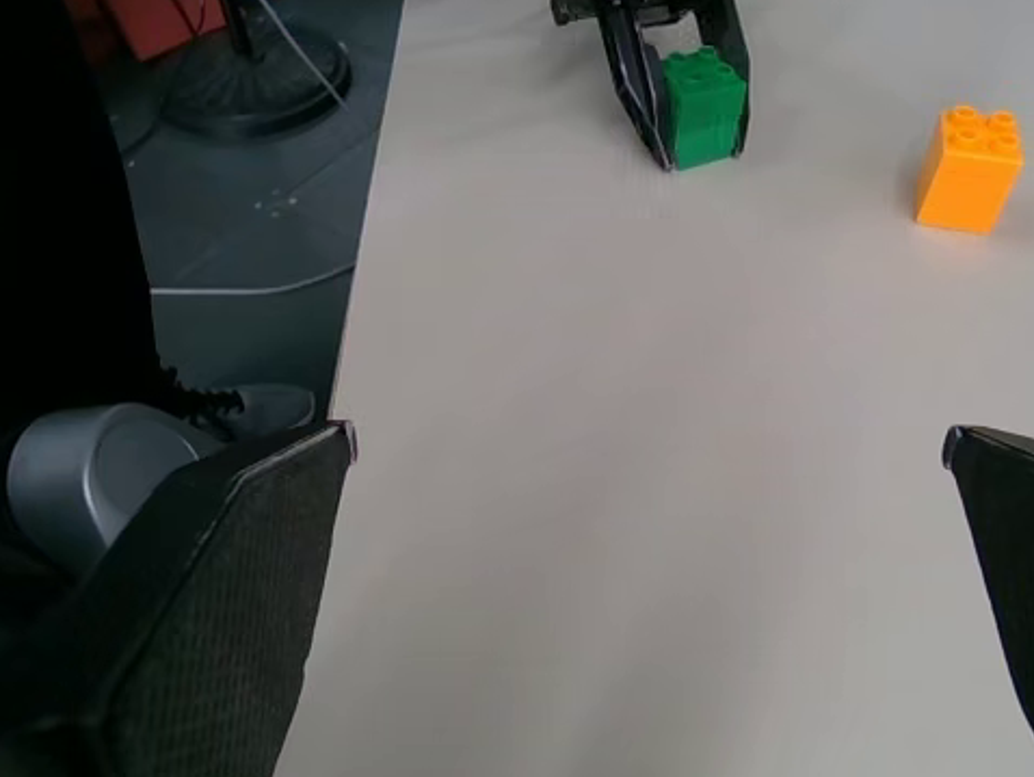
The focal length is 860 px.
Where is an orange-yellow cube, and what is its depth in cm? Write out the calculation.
Pixel: (972, 165)
Endpoints: (959, 231), (982, 116)
Size in pixels = √((982 - 959)² + (231 - 116)²) = 117 px
True size ≈ 4.5 cm
Depth = focal length · true size / size in pixels = 860 · 4.5 / 117 = 33.1 cm
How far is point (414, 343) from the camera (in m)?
0.320
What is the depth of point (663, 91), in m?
0.365
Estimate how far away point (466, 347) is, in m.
0.318
